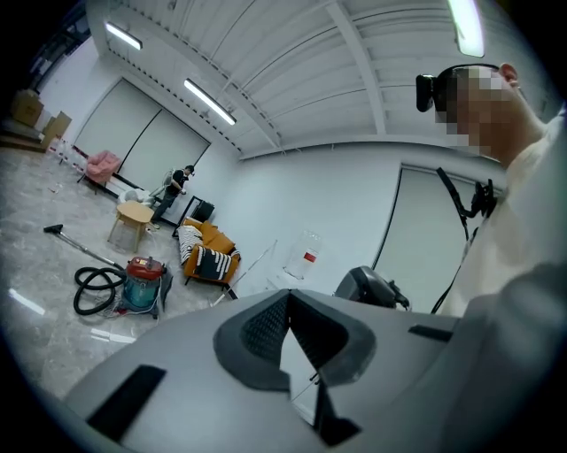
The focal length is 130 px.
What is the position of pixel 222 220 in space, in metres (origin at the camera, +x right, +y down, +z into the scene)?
(-1.471, -0.123, 2.909)

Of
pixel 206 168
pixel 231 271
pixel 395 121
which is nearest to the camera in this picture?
pixel 395 121

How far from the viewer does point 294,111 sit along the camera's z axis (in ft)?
5.560

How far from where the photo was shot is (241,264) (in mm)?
1944

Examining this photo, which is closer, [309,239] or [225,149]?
[309,239]

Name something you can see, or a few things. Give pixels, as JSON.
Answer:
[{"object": "vacuum", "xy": [142, 282]}]

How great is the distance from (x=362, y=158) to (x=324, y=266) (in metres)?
1.413

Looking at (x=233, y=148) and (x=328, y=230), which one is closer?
(x=328, y=230)

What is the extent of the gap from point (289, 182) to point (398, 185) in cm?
151.3

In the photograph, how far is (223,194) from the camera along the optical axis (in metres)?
3.596

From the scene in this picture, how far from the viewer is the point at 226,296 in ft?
5.705

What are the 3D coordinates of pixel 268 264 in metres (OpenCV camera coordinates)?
(-0.230, 0.482, 1.656)

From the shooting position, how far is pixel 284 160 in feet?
8.055

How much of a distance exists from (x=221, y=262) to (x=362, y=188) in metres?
1.969

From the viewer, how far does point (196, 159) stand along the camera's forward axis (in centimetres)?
319.3

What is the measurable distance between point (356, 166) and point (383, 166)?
32.2 cm

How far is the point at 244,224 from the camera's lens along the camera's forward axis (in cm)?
232.3

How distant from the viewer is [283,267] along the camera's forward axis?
1.254m
